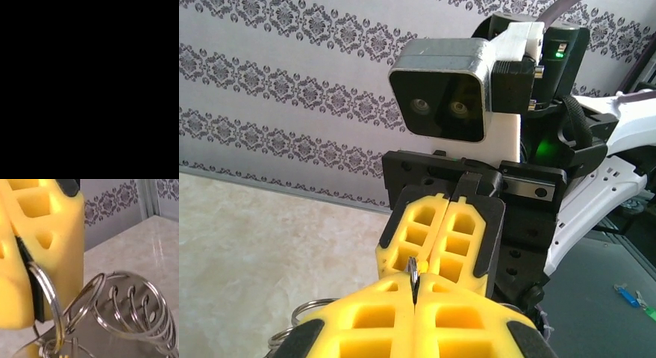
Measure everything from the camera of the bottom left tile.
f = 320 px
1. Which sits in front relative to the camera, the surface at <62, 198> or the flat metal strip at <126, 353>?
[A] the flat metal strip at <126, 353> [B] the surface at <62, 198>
[B] the surface at <62, 198>
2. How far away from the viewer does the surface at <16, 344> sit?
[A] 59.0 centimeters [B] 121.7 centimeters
[A] 59.0 centimeters
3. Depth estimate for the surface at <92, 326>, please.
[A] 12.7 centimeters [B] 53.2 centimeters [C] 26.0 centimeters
[A] 12.7 centimeters
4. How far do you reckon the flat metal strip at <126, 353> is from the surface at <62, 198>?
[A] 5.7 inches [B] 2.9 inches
[B] 2.9 inches
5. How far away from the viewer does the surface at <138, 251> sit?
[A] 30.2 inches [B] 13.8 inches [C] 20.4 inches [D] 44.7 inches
[A] 30.2 inches
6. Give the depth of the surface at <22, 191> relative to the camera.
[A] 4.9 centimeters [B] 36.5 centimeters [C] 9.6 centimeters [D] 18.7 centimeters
[C] 9.6 centimeters
